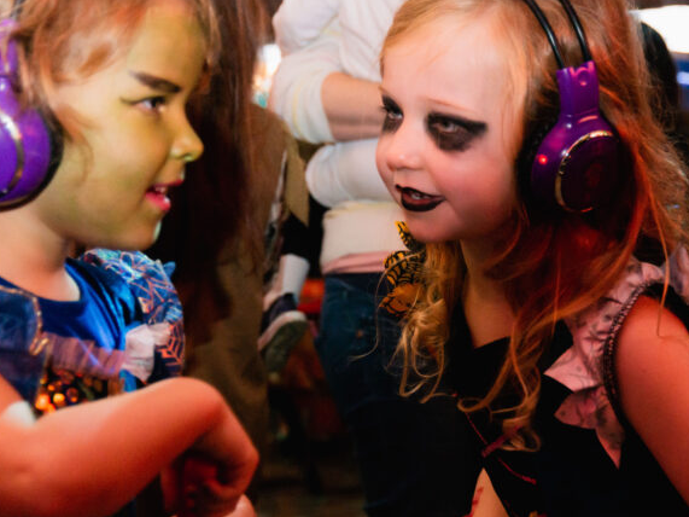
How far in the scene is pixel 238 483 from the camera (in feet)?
2.99

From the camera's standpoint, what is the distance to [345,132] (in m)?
1.61

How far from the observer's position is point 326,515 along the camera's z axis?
3.83 m

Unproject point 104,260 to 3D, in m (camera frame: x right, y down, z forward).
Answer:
(-0.29, 0.00, 1.17)

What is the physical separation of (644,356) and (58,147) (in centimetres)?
66

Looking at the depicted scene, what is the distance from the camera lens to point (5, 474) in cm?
76

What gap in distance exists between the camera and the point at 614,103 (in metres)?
1.12

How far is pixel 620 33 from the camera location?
1156 millimetres

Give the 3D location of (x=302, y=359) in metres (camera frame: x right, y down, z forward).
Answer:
(-0.20, 0.48, 4.71)

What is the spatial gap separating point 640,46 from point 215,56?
0.53 metres

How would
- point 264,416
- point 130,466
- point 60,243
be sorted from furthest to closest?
point 264,416 → point 60,243 → point 130,466

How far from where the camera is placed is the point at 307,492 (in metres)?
4.25

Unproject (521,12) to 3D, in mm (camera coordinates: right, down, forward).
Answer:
(200, -276, 1106)

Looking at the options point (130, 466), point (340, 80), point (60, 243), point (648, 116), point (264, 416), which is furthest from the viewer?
point (264, 416)

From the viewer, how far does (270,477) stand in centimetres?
450

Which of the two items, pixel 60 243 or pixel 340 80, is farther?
pixel 340 80

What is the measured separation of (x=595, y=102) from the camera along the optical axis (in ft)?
3.44

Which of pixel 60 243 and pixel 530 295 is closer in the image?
pixel 60 243

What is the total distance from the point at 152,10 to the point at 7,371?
13.6 inches

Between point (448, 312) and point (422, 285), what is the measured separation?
57mm

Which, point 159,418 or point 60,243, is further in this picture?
point 60,243

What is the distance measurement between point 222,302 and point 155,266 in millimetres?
663

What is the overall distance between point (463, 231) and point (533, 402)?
0.23m
